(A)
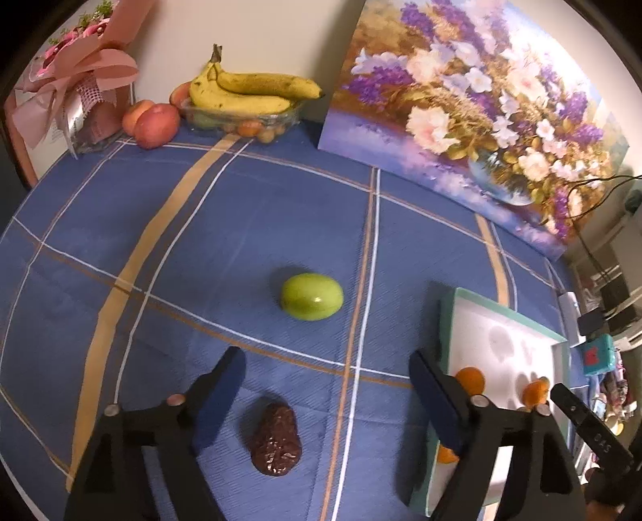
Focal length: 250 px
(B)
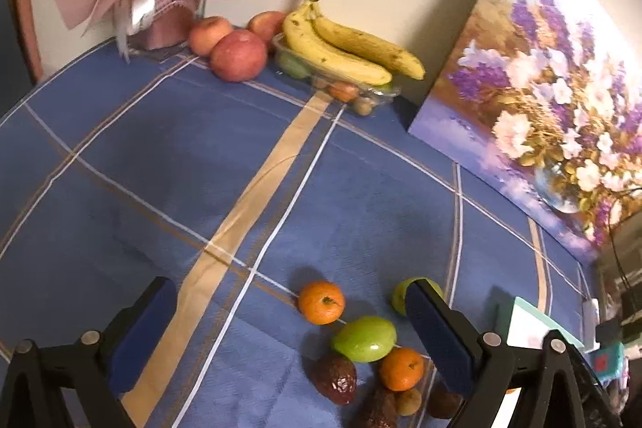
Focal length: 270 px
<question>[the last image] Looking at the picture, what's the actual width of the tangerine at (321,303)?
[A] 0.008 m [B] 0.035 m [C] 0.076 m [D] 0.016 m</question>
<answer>B</answer>
